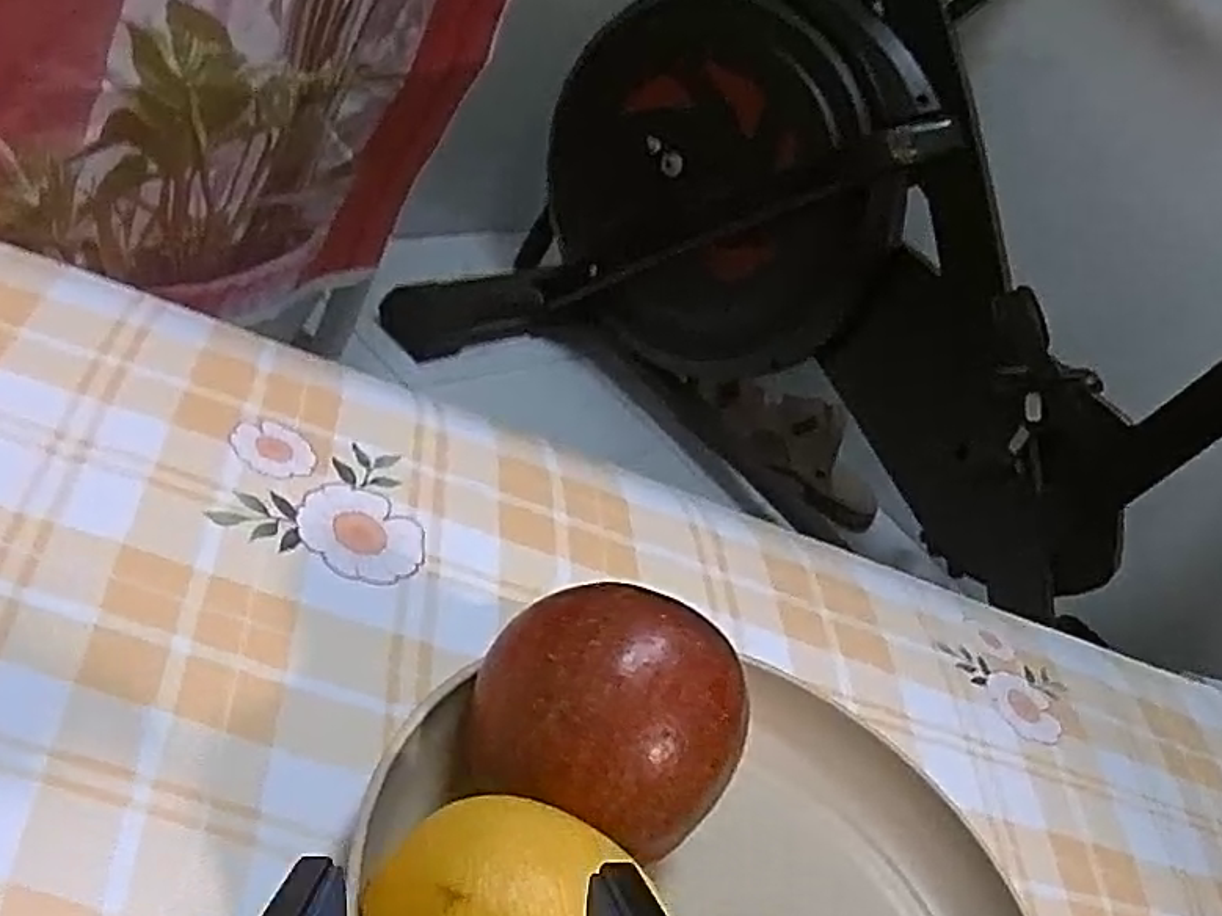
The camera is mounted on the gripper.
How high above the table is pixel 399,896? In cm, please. 4.1 centimetres.
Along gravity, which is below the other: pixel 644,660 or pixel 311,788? Pixel 311,788.
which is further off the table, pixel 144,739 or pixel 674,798 Pixel 674,798.
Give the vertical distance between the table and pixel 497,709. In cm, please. 4.1 centimetres.
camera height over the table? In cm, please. 21.2 centimetres.
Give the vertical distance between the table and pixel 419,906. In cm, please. 4.3 centimetres.
